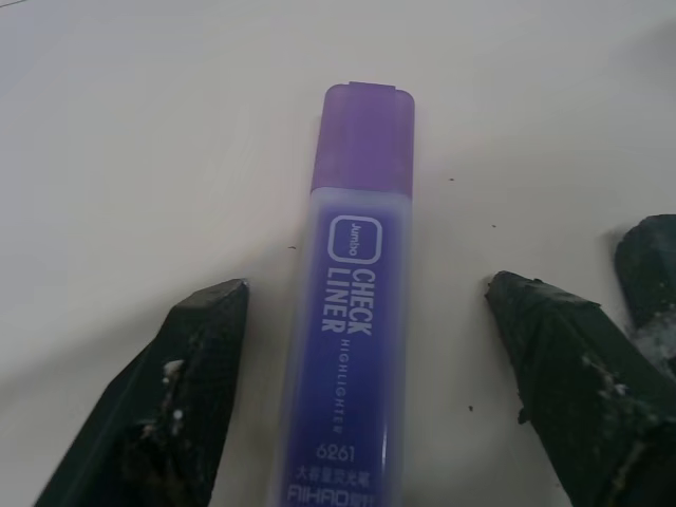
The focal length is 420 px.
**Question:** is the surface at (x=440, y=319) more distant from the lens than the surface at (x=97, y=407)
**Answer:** yes

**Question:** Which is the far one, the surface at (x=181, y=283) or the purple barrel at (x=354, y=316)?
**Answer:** surface at (x=181, y=283)

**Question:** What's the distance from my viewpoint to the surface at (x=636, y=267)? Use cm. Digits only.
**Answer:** 10.1

